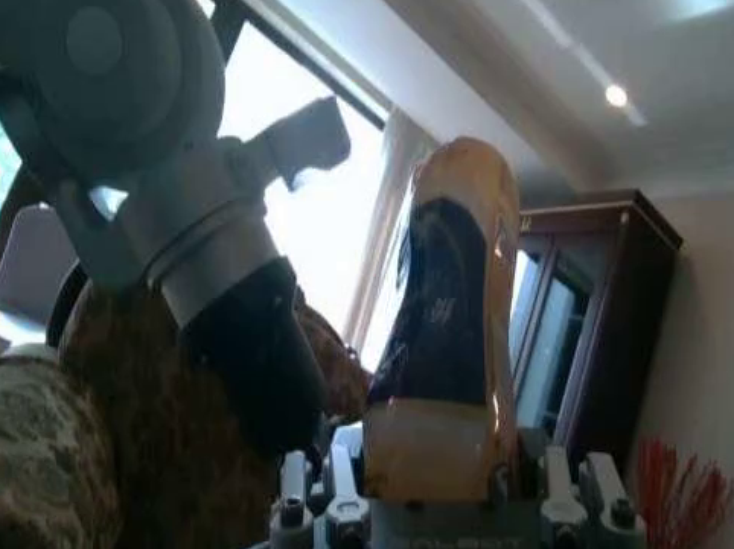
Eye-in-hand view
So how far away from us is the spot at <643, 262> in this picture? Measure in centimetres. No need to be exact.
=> 172 cm
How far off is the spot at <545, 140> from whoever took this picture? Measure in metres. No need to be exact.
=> 2.22 m
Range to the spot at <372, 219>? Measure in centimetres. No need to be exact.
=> 306 cm
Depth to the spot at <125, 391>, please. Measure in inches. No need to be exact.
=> 37 in
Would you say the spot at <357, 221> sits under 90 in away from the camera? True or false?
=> false
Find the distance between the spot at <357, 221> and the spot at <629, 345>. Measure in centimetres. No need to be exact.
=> 177 cm
